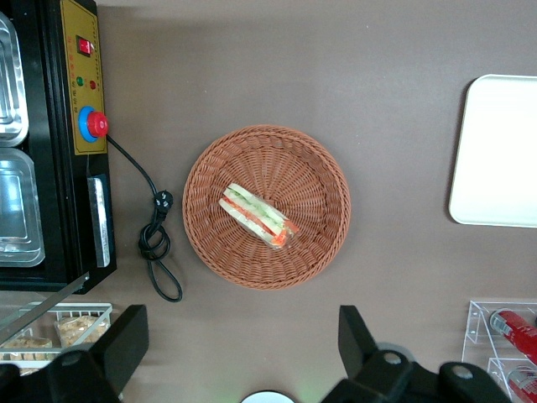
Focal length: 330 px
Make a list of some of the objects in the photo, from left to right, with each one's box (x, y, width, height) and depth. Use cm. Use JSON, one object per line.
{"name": "clear plastic container", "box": [0, 148, 44, 119], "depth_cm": 52.6}
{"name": "black toaster oven", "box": [0, 0, 116, 292], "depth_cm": 48.6}
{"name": "packaged bread", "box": [0, 336, 54, 25], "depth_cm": 64.2}
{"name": "packaged bread", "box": [55, 316, 55, 32], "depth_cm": 64.7}
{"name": "brown wicker basket", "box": [183, 125, 168, 165], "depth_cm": 58.9}
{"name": "wrapped sandwich", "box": [219, 183, 80, 66], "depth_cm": 51.9}
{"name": "white tray", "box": [450, 75, 87, 153], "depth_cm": 59.5}
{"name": "clear plastic bin", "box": [461, 301, 76, 102], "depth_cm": 66.5}
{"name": "red soda can", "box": [489, 309, 48, 55], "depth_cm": 58.4}

